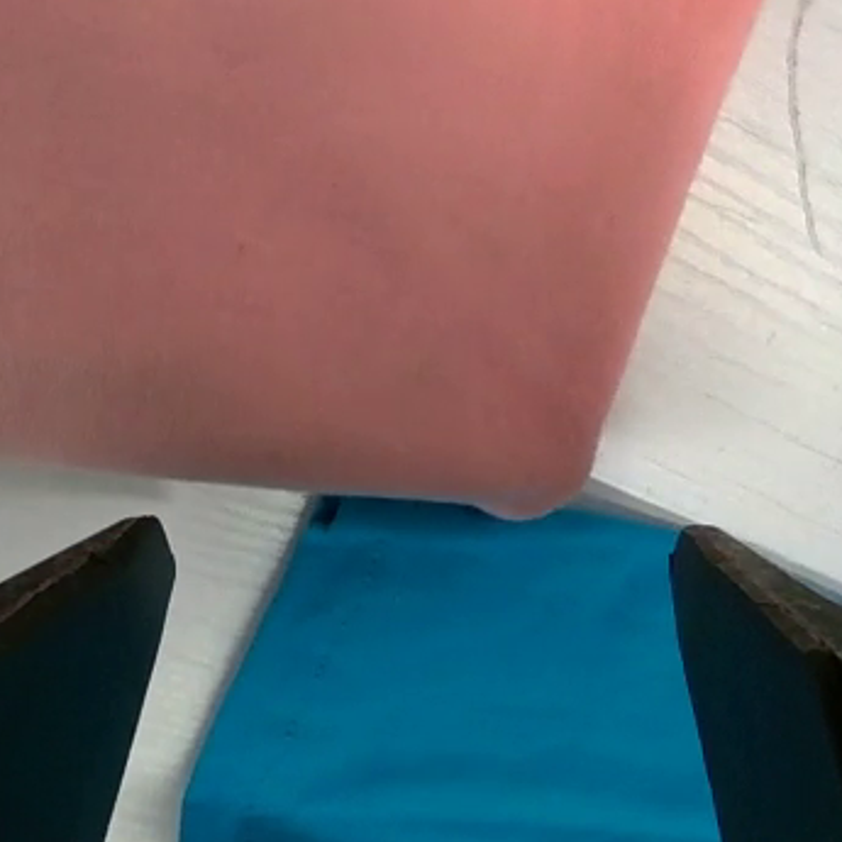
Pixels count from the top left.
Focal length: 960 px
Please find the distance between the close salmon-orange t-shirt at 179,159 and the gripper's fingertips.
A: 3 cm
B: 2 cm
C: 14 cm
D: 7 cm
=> D
